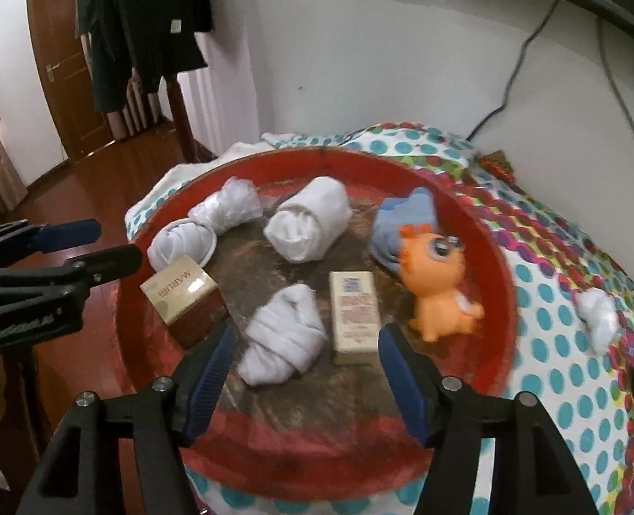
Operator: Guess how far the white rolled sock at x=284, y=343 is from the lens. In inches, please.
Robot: 6.4 in.
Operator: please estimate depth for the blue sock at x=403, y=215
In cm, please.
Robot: 23.5 cm.
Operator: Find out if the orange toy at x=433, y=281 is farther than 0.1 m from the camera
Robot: Yes.
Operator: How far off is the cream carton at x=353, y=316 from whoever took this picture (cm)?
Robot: 17.9 cm.
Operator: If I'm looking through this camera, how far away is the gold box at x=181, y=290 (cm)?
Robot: 17.1 cm.
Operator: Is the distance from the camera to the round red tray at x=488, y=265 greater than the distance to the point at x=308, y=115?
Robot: No.
